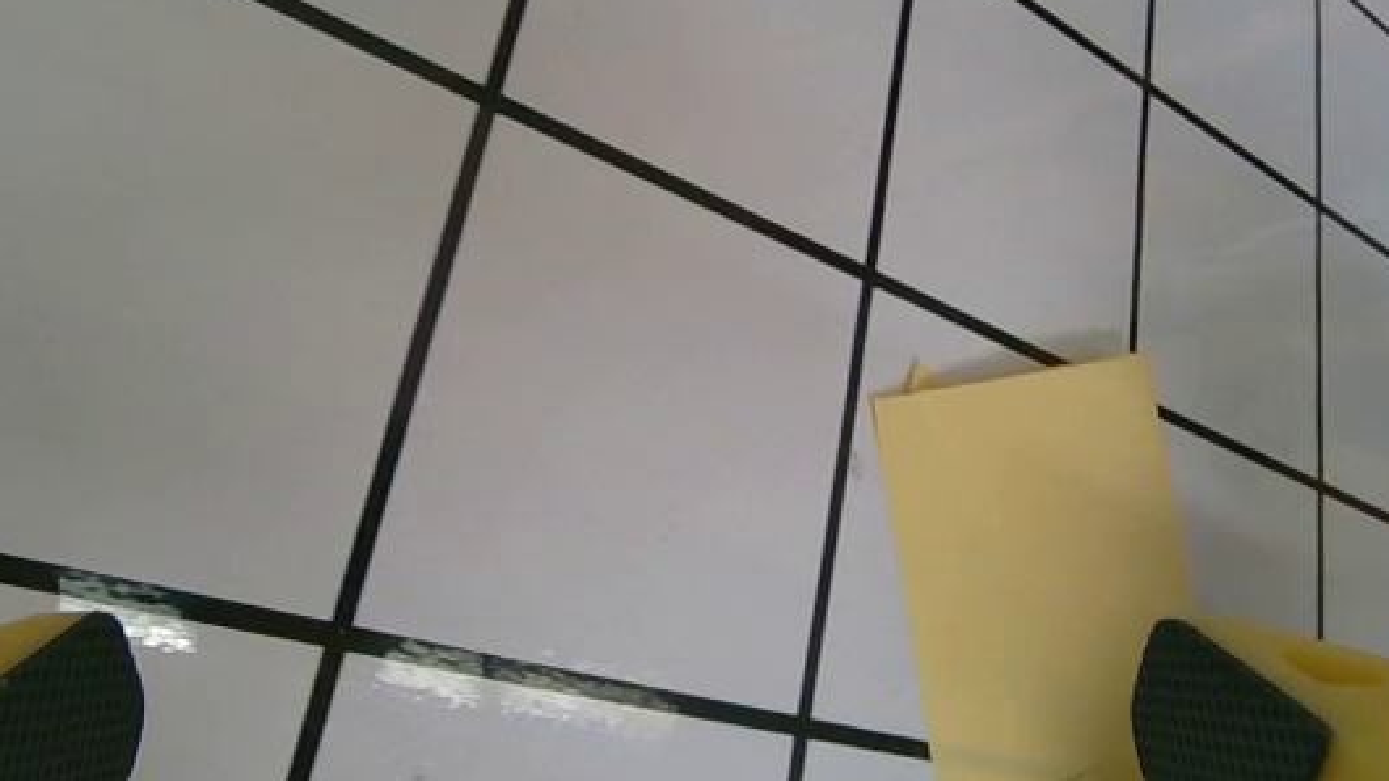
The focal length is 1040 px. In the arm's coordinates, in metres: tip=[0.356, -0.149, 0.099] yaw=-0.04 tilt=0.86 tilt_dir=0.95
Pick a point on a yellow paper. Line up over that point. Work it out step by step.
Yellow paper: at (1031, 496)
Going straight down, the gripper lands at: (334, 602)
Error right in the picture ≈ 0.172 m
Error up in the picture ≈ 0.019 m
Picture right, in the arm's axes = (cos(yaw), sin(yaw)) = (cos(-0.04), sin(-0.04)) = (0.999, -0.040)
Picture up, in the arm's axes = (-sin(yaw), cos(yaw)) = (0.040, 0.999)
Move = error right · picture right + error up · picture up = 0.172 · (0.999, -0.040) + 0.019 · (0.040, 0.999) = (0.173, 0.012) m
Target = tip + move = (0.356, -0.149) + (0.173, 0.012) = (0.529, -0.137) m
Length of the move = √(0.173² + 0.012²) = 0.173 m
Lined up before moving (within 0.02 m)? 0.173 ≥ 0.02, so no
